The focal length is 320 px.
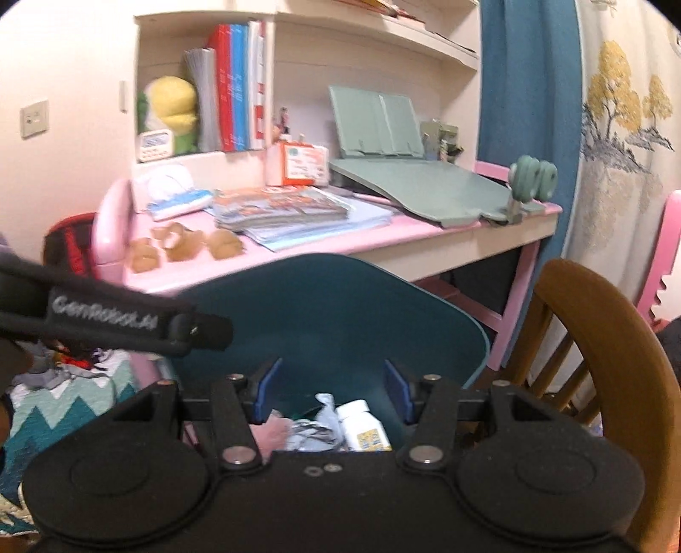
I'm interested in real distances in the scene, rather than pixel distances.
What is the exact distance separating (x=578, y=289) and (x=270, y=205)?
16.58 inches

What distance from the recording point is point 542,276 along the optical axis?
0.346 metres

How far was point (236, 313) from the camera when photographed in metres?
0.301

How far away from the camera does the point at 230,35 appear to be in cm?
44.3

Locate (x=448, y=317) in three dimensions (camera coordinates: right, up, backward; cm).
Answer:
(9.9, -2.5, -26.6)

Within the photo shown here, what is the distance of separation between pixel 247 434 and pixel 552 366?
0.378 metres

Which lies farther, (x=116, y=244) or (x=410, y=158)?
(x=410, y=158)

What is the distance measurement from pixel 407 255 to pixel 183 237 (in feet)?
1.016

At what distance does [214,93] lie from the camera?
1.686 feet

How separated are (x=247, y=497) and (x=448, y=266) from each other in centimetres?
55.3

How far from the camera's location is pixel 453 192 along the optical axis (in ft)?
1.942

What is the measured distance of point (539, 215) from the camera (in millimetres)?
677

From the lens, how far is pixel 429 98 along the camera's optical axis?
1.001m

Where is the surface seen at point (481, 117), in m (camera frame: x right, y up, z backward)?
(0.524, 0.621, -0.935)

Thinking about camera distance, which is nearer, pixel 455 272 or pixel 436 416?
pixel 436 416

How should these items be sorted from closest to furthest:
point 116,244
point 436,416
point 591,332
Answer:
point 436,416, point 591,332, point 116,244

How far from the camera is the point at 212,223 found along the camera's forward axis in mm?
444

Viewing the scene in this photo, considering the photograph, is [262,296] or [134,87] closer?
[262,296]

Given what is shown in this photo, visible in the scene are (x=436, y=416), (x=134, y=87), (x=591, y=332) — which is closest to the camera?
(x=436, y=416)

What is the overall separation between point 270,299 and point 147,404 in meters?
0.253

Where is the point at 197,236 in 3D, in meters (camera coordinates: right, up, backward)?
(-0.159, 0.061, -0.337)

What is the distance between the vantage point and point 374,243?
1.319 ft

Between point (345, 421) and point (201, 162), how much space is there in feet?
1.745
